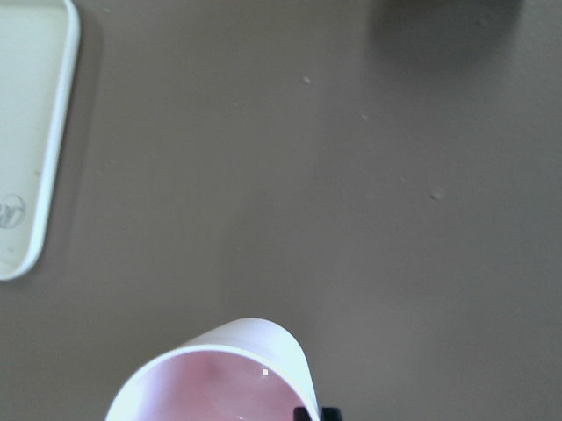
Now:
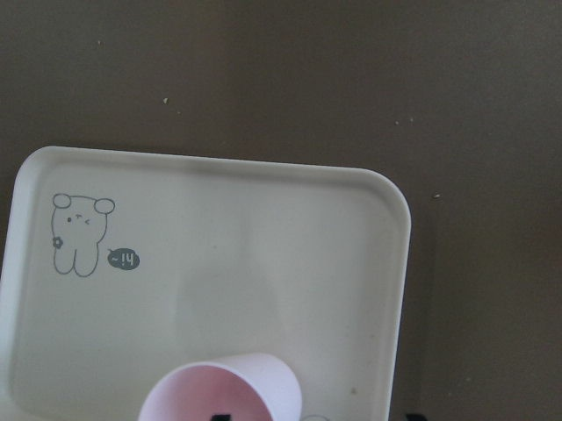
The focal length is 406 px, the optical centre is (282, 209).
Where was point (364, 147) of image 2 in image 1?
out of view
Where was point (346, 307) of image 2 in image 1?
[38, 109]
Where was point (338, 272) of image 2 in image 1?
[36, 81]
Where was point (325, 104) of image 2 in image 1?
out of view
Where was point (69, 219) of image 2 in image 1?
out of view
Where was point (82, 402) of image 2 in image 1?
out of view
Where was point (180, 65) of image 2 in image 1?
out of view
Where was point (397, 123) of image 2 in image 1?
out of view
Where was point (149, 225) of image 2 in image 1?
out of view
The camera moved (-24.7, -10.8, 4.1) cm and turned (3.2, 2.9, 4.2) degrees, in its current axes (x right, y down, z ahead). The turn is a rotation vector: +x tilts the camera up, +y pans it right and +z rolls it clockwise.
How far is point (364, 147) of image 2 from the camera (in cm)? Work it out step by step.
Same point in image 1: out of view, so can't triangulate
Estimated depth ~ 26.7 cm
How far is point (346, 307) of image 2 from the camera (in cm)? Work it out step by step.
Same point in image 1: (38, 109)
Lens distortion: small
Without the rotation = (38, 109) rotated by (-3.2, -2.9, -4.2) degrees = (6, 149)
Shift in x = 6 - 346 = -340 px
Pixels from centre = 6 - 282 = -276 px
Depth = (focal length * move right - pixels from centre * move ahead) / shift = (406 * (-24.7) - (-276) * 4.1) / (-340) = (-10028.2 - (-1131.6)) / (-340) = -8896.6 / (-340) = 26.2 cm
